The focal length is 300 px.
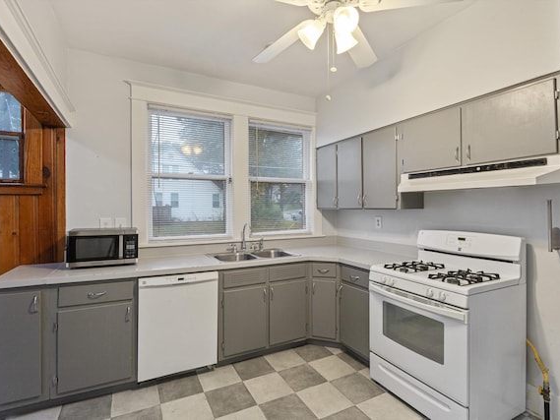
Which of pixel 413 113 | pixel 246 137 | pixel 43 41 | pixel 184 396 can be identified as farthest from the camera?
pixel 246 137

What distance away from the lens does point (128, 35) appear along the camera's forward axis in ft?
8.02

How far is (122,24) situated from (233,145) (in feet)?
4.67

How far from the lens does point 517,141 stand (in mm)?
1838

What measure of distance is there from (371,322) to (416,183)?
1137 millimetres

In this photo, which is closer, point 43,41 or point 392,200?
point 43,41

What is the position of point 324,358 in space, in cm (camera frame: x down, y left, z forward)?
(135, -40, 277)

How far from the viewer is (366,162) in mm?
2959

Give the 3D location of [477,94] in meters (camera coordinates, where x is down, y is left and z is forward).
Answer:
(-0.80, -1.37, 2.13)

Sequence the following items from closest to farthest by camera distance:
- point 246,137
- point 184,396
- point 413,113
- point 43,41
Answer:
point 43,41 → point 184,396 → point 413,113 → point 246,137

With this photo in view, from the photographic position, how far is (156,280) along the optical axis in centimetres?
230

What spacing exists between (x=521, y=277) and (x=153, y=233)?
9.75ft

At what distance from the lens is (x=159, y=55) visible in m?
2.76

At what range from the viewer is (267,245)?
3457 millimetres

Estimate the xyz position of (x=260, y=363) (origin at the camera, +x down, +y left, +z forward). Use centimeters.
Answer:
(136, 17, 268)

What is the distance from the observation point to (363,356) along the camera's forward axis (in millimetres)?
2617

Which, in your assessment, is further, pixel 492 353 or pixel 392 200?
pixel 392 200

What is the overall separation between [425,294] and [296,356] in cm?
143

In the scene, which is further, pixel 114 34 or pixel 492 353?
pixel 114 34

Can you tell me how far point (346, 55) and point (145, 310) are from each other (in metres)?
2.77

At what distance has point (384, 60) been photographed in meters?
2.88

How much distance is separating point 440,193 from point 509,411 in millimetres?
1537

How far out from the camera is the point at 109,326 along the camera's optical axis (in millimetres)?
2185
